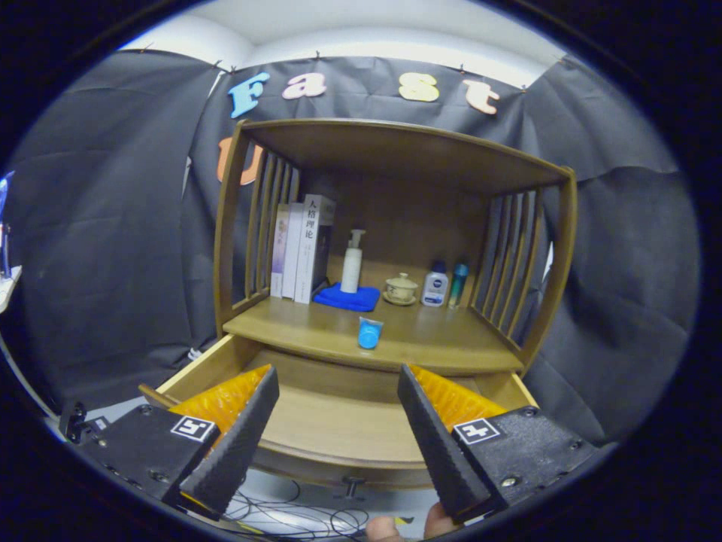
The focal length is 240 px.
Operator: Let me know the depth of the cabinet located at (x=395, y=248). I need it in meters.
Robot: 0.657 meters
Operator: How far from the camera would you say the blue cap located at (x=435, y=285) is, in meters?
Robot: 0.630 meters
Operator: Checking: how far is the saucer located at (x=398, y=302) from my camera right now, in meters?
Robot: 0.605 meters
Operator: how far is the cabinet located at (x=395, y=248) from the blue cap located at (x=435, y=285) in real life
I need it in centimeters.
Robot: 15.9 centimeters
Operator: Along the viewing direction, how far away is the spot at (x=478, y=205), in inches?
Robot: 24.1 inches
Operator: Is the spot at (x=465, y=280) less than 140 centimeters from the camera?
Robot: yes
